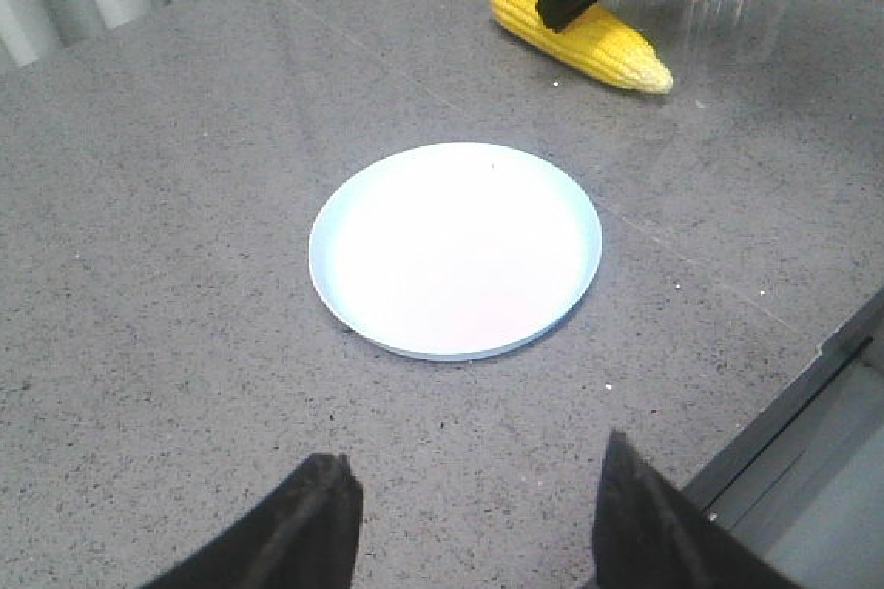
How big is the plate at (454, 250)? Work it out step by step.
True span ≈ 18.1 cm
Edges: (309, 251), (600, 251)
Apparent span = 600 − 309 = 291 px
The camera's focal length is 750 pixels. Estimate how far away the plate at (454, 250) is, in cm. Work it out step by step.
Distance = focal length × true span ÷ apparent span = 750 × 18.1 ÷ 291 = 46.6 cm
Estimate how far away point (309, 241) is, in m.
0.507
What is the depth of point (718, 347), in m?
0.435
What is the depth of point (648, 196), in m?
0.518
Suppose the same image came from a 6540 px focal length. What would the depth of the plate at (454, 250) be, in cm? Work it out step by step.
Distance = focal length × true span ÷ apparent span = 6540 × 18.1 ÷ 291 = 406.8 cm
